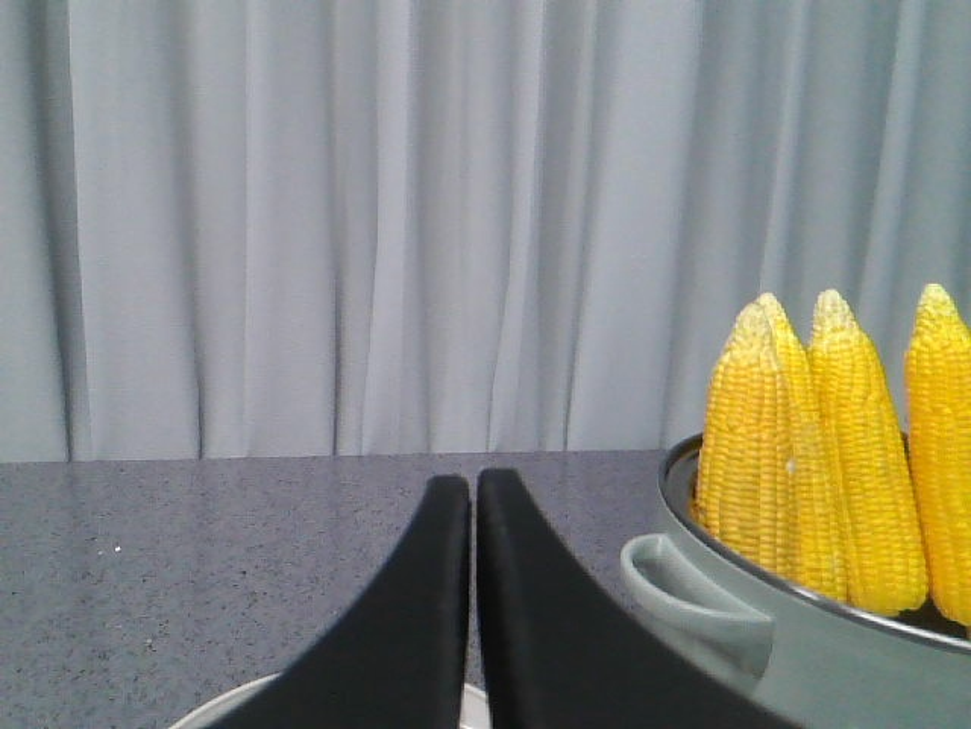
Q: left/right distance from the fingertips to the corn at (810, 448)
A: 192 mm to the right.
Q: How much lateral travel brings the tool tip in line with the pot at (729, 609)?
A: 110 mm to the right.
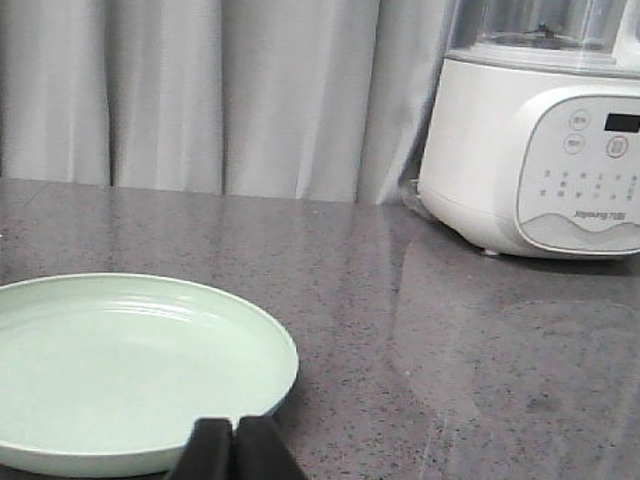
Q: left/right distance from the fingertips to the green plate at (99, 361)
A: 73 mm to the left.
